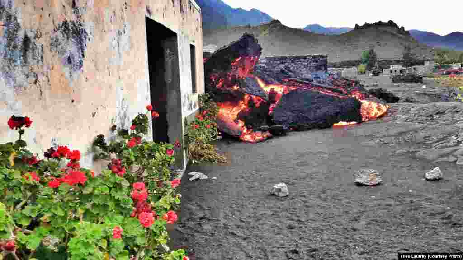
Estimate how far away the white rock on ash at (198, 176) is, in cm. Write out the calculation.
Endpoints: (188, 178), (208, 177)
True size: about 36.5 cm
Size in pixels = sqrt((208 - 188)^2 + (178 - 177)^2) = 20 px
Focal length: about 320 px
Depth = focal length * true size / size in pixels = 320 * 36.5 / 20 = 584.0 cm
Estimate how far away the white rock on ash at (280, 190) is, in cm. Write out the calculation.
Endpoints: (270, 191), (289, 191)
True size: about 28.6 cm
Size in pixels = 289 - 270 = 19 px
Depth = focal length * true size / size in pixels = 320 * 28.6 / 19 = 481.7 cm
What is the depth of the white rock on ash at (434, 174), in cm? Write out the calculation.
Endpoints: (424, 174), (442, 174)
True size: about 27.9 cm
Size in pixels = 442 - 424 = 18 px
Depth = focal length * true size / size in pixels = 320 * 27.9 / 18 = 496.0 cm
